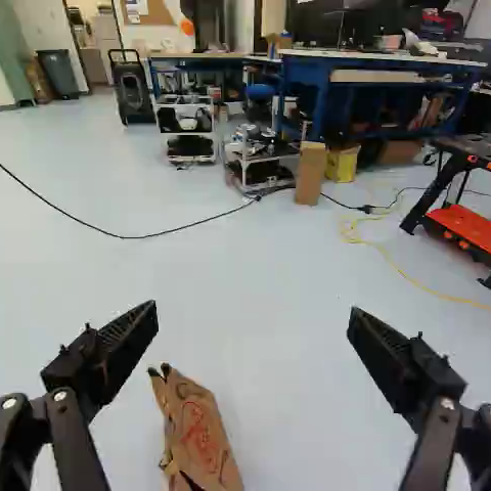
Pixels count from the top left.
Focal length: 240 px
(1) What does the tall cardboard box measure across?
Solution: Roughly 0.20 m
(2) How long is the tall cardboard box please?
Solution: Roughly 0.45 m
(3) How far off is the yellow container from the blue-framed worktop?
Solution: Roughly 0.81 m
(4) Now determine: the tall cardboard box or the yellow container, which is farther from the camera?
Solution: The yellow container
